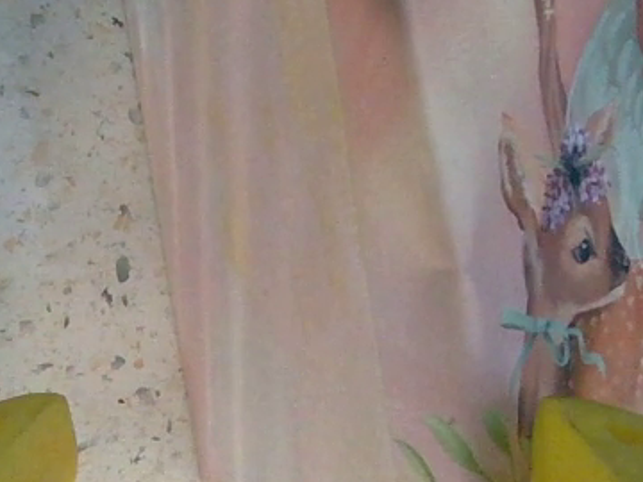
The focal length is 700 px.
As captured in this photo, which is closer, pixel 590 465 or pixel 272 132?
pixel 590 465

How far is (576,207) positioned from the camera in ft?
0.323

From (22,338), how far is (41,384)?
1.0 centimetres

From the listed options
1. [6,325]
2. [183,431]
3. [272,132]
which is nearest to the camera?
[272,132]

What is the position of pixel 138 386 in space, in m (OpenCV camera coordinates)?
(-0.040, 0.031, 0.152)

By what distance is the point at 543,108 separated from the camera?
0.306ft

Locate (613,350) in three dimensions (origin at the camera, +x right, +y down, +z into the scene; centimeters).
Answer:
(4.3, 1.6, 10.7)

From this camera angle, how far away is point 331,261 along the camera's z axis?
0.096 metres

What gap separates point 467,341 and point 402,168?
2.3 cm

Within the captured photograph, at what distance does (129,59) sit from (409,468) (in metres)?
0.102

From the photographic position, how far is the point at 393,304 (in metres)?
0.089

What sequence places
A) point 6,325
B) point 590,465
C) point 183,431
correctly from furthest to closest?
1. point 183,431
2. point 6,325
3. point 590,465

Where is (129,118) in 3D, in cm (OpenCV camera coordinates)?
(-4.2, -2.7, 14.8)

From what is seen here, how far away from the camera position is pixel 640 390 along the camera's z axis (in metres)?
0.112

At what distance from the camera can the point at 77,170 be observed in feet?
0.464

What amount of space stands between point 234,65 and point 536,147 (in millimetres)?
47

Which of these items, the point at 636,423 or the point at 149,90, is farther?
the point at 149,90

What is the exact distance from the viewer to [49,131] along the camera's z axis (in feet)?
0.451

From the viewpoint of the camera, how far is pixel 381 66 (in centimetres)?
8.4

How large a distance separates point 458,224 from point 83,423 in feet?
0.319

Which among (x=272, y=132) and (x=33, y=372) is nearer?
(x=272, y=132)

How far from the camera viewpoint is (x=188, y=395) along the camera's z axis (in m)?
0.156
